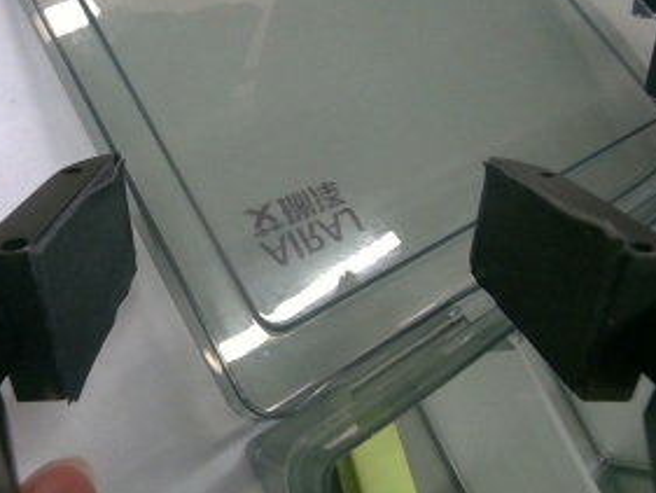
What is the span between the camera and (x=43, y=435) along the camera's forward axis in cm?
9.6

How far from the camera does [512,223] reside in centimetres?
9.5

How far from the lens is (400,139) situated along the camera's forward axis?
0.509ft

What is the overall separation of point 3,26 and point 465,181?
0.436ft

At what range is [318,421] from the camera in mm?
87

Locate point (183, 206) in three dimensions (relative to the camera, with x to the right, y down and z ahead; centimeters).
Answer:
(-3.5, -1.0, 11.9)

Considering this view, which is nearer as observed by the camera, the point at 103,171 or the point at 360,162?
the point at 103,171

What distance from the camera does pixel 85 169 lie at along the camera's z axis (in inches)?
3.14

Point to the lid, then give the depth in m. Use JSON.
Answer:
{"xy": [360, 103], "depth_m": 0.153}

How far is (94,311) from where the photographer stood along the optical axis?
73mm

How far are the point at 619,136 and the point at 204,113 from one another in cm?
15.6

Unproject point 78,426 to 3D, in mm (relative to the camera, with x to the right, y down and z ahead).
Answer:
(-52, 37, 100)

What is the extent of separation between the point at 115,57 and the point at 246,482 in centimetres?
10.8

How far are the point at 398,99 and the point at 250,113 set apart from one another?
5.0cm

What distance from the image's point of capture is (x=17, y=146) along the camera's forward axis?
10.7 centimetres

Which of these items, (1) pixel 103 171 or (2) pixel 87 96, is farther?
(2) pixel 87 96

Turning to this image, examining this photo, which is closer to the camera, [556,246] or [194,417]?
[556,246]

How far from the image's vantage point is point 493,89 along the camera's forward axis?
181 millimetres
